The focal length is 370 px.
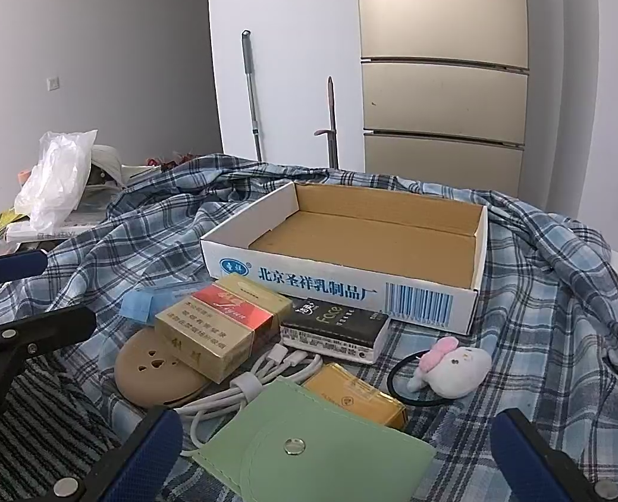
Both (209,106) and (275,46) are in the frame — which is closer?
(275,46)

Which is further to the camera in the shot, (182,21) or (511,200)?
(182,21)

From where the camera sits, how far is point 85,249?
1.281 feet

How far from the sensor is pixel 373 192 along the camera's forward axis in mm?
423

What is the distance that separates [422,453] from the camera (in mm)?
141

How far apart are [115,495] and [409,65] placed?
3.890 ft

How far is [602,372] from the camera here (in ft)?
0.532

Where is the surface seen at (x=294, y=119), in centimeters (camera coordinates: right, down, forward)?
(-8.1, -66.6, 177.0)

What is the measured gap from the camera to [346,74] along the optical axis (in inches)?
61.45

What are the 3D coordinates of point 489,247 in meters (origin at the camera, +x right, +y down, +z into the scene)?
(0.192, -0.008, 0.359)

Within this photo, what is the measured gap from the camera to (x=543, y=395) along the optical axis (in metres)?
0.183

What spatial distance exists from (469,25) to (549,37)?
2.179 feet

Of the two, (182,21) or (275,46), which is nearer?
(275,46)

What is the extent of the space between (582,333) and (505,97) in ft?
3.185

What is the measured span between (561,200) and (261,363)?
1490mm

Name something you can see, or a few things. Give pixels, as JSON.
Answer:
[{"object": "cable", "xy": [239, 391]}]

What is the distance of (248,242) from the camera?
0.394 metres

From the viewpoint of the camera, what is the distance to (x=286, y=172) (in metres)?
0.539
